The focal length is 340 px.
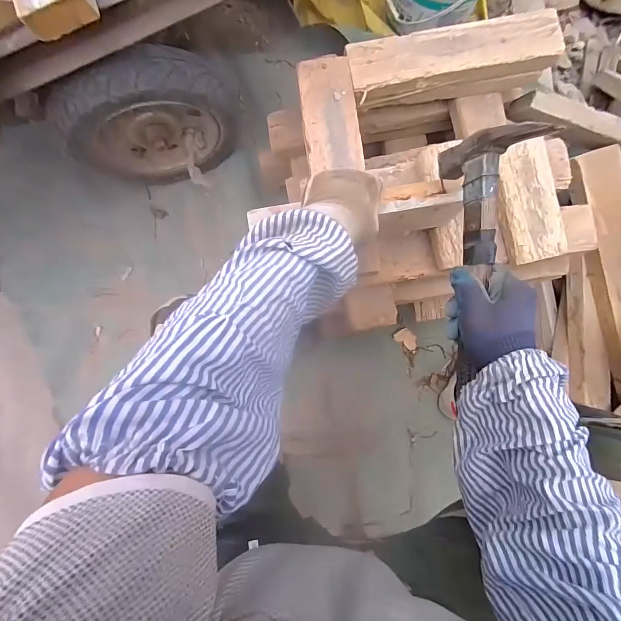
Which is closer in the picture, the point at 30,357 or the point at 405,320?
the point at 405,320

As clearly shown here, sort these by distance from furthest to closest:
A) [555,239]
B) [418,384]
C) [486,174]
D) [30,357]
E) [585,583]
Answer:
[30,357] → [418,384] → [555,239] → [486,174] → [585,583]

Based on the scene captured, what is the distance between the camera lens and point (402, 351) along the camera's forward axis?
882 millimetres

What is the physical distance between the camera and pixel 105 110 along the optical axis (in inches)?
23.18

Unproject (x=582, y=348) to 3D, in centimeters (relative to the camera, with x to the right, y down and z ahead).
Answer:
(60.0, 8.4, 74.8)

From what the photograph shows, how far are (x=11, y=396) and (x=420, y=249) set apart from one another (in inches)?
45.82

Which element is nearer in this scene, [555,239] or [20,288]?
[555,239]

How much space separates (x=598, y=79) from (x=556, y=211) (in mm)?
724

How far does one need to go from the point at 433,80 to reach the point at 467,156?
295 mm

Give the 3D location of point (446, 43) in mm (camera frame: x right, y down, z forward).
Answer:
(225, -440, 559)

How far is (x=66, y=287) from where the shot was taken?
1047 millimetres

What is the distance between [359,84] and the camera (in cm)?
55.7

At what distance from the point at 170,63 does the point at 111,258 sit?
0.533 metres

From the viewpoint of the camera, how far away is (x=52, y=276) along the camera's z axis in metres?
1.013

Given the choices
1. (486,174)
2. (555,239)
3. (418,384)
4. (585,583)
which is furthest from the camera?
(418,384)

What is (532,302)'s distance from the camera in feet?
1.132

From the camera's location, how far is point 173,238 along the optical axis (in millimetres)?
941

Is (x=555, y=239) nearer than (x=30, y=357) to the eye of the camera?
Yes

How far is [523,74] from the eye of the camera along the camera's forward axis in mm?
573

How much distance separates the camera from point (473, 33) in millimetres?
555

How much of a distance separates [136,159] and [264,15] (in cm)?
58.0

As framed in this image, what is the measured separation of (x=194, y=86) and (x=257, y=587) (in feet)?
2.418

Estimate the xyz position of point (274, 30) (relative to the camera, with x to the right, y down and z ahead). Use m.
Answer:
(-0.102, -0.801, 0.971)
